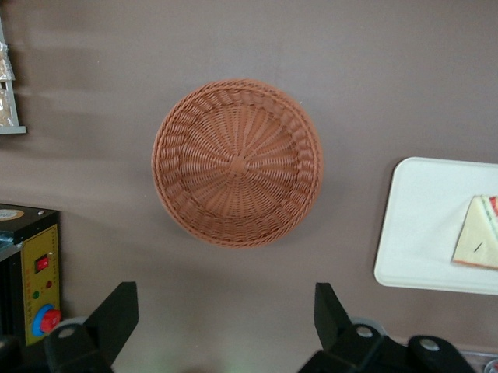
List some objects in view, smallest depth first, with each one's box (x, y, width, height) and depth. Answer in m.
- gray rack: [0, 17, 26, 117], 0.532 m
- black and yellow machine: [0, 204, 61, 142], 0.539 m
- brown wicker basket: [152, 79, 171, 169], 0.556 m
- white rectangular tray: [374, 157, 124, 138], 0.578 m

